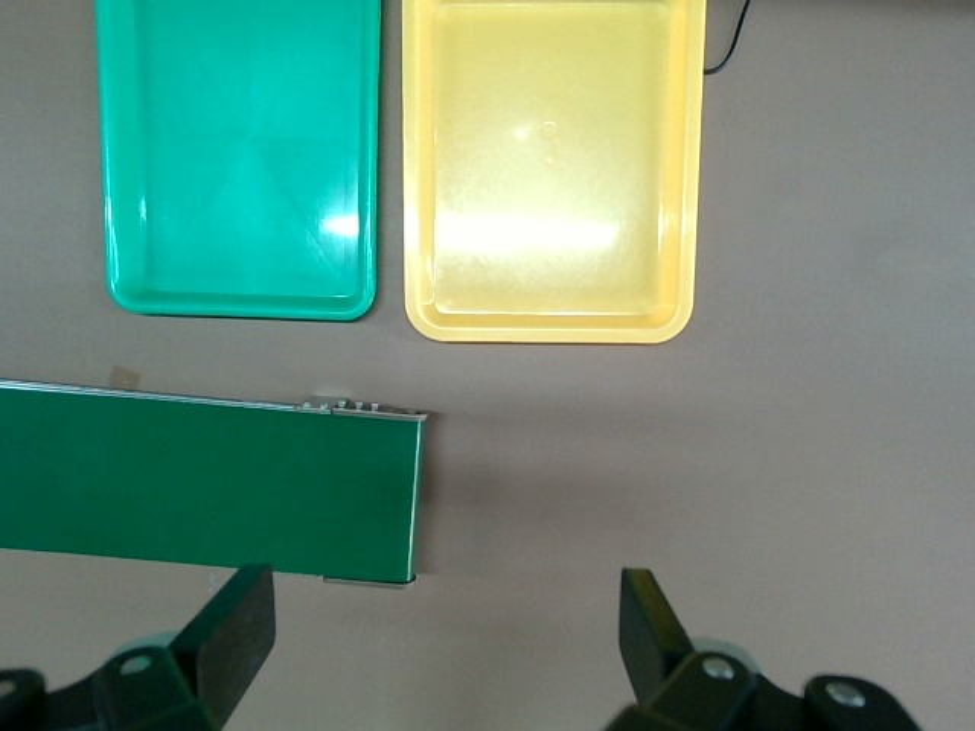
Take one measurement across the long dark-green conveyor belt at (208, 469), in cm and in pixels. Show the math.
Real span ≈ 15.1 cm
Edges: (202, 564), (213, 400)
Span in the image = sqrt((213 - 202)^2 + (564 - 400)^2) = 164 px
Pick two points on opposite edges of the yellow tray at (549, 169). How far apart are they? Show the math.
Real span ≈ 26.8 cm
Edges: (404, 172), (698, 172)
Span in the image = 698 - 404 = 294 px
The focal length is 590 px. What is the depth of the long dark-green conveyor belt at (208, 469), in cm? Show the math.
Distance = focal length * real span / span in the image = 590 * 15.1 / 164 = 54.3 cm
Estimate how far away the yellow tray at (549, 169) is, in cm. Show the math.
Distance = focal length * real span / span in the image = 590 * 26.8 / 294 = 53.8 cm
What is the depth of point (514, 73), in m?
0.55
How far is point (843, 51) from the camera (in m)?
0.54
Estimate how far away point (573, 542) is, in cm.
59.9
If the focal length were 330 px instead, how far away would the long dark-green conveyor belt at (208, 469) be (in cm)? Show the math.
Distance = focal length * real span / span in the image = 330 * 15.1 / 164 = 30.4 cm
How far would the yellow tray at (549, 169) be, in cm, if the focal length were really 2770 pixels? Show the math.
Distance = focal length * real span / span in the image = 2770 * 26.8 / 294 = 252.5 cm
